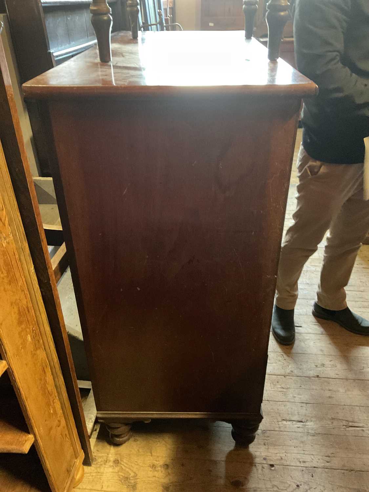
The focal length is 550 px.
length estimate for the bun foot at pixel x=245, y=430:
0.13 m
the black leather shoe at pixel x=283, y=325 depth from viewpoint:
2.41 m
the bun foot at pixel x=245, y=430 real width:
0.09 m
